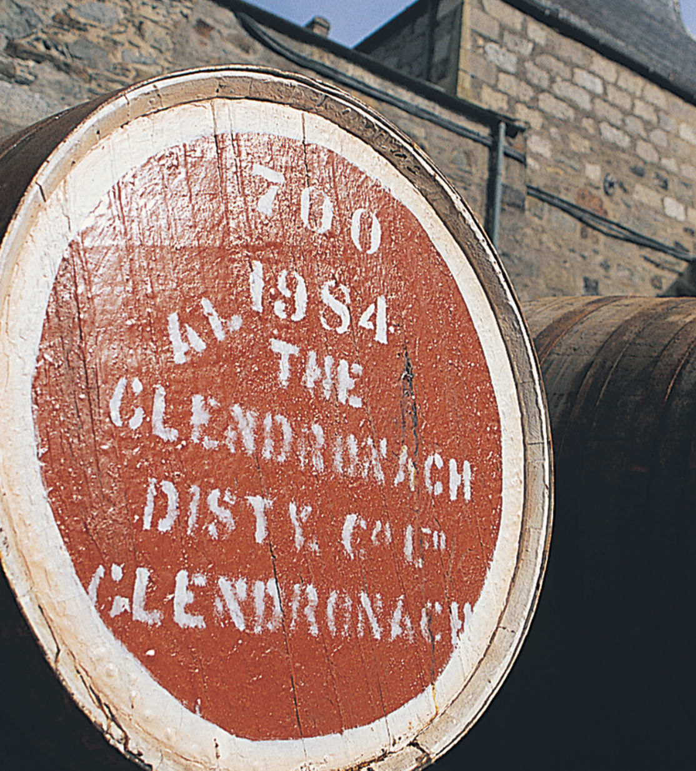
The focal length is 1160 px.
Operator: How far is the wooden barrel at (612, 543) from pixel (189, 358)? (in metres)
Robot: Around 0.88 meters.
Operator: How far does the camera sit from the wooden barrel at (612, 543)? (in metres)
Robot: About 1.97 meters.
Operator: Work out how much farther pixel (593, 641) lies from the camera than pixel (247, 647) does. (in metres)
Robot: 0.56 meters.
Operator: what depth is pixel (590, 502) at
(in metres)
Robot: The depth is 2.01 meters.
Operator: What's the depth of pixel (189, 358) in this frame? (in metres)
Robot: Estimated at 1.44 meters.
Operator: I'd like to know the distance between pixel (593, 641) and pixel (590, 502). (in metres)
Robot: 0.24 meters
